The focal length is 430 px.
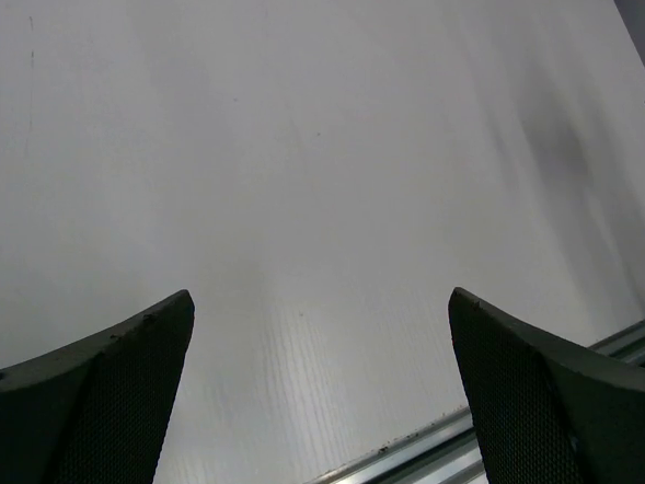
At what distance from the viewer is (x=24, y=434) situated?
67 mm

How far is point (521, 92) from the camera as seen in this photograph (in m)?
0.482

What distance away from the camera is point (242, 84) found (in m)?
0.324

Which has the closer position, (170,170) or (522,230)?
(170,170)

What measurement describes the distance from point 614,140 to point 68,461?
647mm

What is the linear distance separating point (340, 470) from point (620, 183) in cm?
48.1

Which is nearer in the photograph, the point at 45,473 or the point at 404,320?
the point at 45,473

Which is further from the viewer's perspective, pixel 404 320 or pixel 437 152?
pixel 437 152

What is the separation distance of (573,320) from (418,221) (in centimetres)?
19.1

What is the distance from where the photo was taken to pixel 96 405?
0.288 ft

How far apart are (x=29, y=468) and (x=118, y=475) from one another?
33 mm

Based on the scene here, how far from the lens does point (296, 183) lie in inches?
12.52

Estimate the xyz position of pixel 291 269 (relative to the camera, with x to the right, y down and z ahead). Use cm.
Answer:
(-2.1, 1.9, 29.6)

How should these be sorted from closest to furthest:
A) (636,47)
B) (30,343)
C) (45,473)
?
1. (45,473)
2. (30,343)
3. (636,47)

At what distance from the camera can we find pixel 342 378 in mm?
289

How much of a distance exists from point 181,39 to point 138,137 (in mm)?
88

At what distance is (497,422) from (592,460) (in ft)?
0.132

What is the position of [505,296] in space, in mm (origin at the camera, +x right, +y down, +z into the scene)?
(163, 48, 377)

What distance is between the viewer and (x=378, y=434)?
28.8 cm

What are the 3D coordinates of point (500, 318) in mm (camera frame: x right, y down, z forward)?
(48, 20, 114)

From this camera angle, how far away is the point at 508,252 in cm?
39.6

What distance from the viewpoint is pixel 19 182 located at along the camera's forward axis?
240 millimetres

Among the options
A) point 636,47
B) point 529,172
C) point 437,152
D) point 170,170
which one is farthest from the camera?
point 636,47
